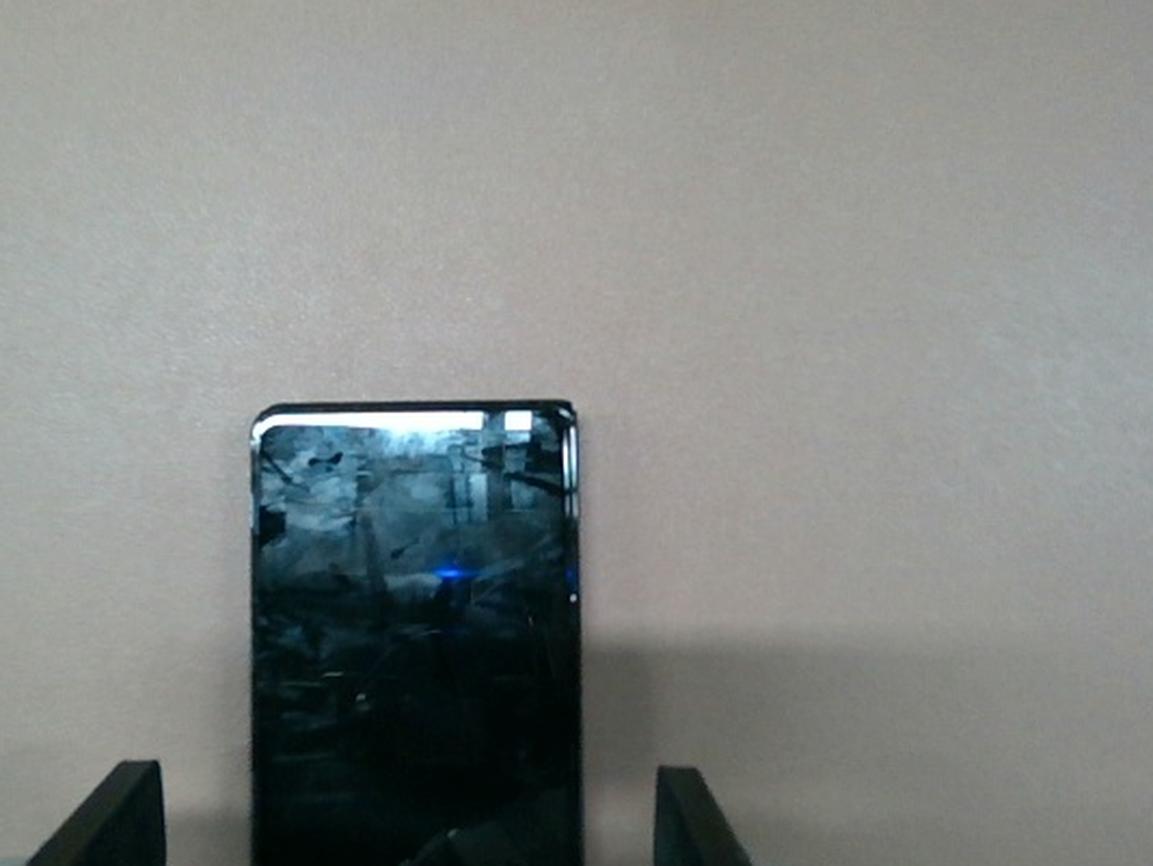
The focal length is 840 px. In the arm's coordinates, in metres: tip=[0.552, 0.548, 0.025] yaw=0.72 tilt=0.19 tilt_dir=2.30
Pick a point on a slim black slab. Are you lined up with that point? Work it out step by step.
Slim black slab: pixel (415, 698)
Where the gripper would land: (421, 766)
Error right in the picture ~ -0.001 m
Error up in the picture ~ 0.014 m
Picture right, in the arm's axes = (cos(yaw), sin(yaw)) = (cos(0.72), sin(0.72)) = (0.752, 0.659)
Picture up, in the arm's axes = (-sin(yaw), cos(yaw)) = (-0.659, 0.752)
Move = error right * picture right + error up * picture up = -0.001 * (0.752, 0.659) + 0.014 * (-0.659, 0.752) = (-0.010, 0.010) m
Target = tip + move = (0.552, 0.548) + (-0.010, 0.010) = (0.542, 0.558) m
Length of the move = sqrt((-0.010)**2 + 0.010**2) = 0.014 m
Lined up (within 0.02 m)? 0.014 < 0.02, so yes
